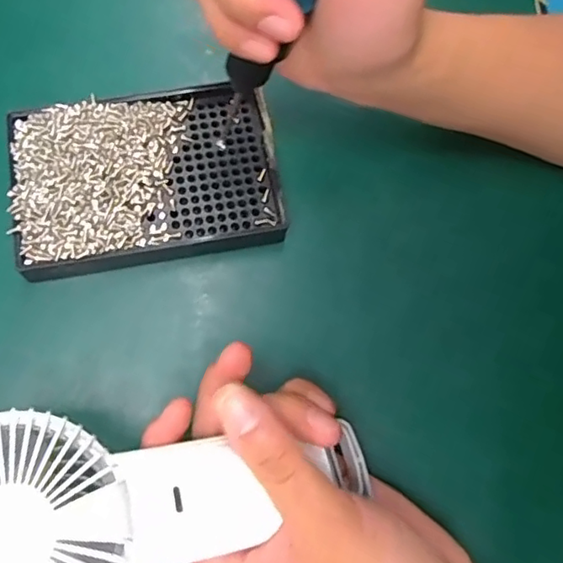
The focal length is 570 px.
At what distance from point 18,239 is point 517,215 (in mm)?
263

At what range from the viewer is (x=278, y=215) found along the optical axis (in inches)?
11.71

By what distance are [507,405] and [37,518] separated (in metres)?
0.221

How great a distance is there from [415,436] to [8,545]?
184 millimetres

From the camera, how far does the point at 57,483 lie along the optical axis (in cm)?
19.6

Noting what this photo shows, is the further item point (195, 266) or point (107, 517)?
point (195, 266)

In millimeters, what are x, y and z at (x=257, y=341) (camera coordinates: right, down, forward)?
(-14, 28, 296)

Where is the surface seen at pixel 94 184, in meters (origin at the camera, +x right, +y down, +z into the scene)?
(-0.096, -0.050, 0.280)

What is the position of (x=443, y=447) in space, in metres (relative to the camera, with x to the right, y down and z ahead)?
(0.073, 0.075, 0.293)

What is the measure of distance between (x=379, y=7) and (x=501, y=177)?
166 mm

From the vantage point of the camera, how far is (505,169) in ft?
1.101

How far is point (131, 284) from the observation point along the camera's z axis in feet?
0.988

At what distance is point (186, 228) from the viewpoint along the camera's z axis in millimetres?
292

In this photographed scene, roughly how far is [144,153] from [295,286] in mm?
107

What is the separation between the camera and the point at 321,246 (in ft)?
1.030

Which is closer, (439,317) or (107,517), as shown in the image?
(107,517)

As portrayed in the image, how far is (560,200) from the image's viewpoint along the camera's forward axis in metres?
0.333

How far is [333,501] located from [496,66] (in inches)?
7.66

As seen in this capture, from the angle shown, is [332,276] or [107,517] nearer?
[107,517]

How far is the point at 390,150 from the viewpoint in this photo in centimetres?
32.8

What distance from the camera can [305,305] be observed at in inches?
12.04
